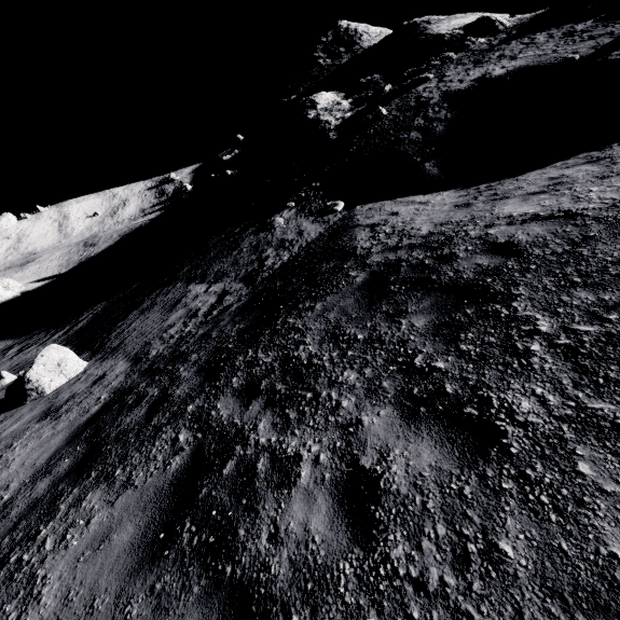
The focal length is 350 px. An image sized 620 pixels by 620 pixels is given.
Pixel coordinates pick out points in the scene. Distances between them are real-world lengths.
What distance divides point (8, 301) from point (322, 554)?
42345 mm

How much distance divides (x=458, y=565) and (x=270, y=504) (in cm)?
158

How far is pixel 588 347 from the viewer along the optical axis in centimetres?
291

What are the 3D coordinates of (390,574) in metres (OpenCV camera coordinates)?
(0.51, 1.67, 2.11)

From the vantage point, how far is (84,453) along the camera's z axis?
5.33 metres

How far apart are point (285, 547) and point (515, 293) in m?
3.57

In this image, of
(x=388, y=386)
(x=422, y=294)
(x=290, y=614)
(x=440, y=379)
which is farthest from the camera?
(x=422, y=294)

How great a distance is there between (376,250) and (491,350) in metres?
4.27

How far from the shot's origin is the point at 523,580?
1804mm

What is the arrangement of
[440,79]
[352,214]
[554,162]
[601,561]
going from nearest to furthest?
[601,561], [554,162], [352,214], [440,79]

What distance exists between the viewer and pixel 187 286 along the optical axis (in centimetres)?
1343

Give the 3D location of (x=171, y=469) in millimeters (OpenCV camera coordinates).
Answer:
(-1571, 1830, 3926)

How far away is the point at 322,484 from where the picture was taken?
289 cm

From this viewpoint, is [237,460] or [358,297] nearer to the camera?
[237,460]

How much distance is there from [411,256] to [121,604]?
591 cm

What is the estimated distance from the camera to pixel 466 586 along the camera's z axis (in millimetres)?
1894

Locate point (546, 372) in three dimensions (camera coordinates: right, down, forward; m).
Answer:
(2.02, 0.54, 2.88)

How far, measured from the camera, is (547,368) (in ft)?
9.55

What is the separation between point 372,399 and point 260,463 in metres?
1.30

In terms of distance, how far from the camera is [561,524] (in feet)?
6.36

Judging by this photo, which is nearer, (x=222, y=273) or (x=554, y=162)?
(x=554, y=162)

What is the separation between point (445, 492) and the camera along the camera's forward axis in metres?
2.39

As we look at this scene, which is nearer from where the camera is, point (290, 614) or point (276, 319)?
point (290, 614)
